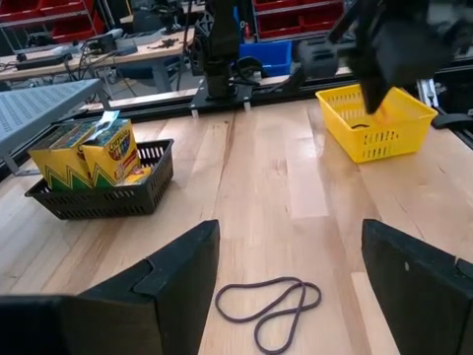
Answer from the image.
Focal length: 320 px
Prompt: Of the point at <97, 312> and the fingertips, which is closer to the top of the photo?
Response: the fingertips

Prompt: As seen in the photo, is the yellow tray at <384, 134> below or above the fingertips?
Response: above

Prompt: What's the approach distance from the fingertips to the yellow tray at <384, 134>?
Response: ~29.6 cm

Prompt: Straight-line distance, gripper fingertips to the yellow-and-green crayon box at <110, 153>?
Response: ~31.3 cm

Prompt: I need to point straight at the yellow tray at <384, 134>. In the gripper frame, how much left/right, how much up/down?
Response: right 13.9 cm / down 2.6 cm

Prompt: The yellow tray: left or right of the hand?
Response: right

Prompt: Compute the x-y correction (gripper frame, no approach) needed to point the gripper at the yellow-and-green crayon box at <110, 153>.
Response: left 18.4 cm / down 3.8 cm

